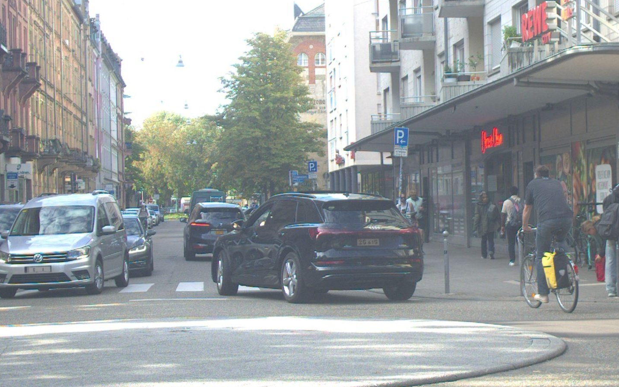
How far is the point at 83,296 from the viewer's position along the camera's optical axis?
24624 mm

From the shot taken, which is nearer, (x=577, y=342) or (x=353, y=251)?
(x=577, y=342)

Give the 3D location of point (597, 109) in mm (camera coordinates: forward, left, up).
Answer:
(29720, -5776, 1664)

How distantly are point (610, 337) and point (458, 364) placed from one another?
317 centimetres

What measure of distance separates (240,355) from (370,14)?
6065 cm

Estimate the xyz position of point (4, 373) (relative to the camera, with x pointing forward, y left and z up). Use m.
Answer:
(11.84, 2.45, -1.44)

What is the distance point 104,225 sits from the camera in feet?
88.3

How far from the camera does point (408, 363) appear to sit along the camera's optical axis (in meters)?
11.9

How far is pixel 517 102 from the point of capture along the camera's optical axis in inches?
1285

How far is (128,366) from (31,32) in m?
61.1

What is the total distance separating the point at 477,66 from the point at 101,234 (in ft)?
49.7

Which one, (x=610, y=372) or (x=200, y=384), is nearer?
(x=200, y=384)

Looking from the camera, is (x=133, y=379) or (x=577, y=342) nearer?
(x=133, y=379)

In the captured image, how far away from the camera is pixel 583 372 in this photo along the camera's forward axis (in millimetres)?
11784

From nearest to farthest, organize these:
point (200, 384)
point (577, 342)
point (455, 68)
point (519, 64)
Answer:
point (200, 384) < point (577, 342) < point (519, 64) < point (455, 68)

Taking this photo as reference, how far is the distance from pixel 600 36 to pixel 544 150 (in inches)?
371

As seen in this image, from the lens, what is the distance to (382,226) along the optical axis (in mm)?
20909

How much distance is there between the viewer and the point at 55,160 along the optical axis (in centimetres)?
7971

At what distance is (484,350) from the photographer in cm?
1306

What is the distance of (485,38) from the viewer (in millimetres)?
39831

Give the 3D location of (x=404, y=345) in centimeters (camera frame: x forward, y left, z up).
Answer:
(1344, -86, -137)

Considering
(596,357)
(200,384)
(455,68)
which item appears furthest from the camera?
(455,68)

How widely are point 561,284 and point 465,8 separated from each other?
20.8 metres
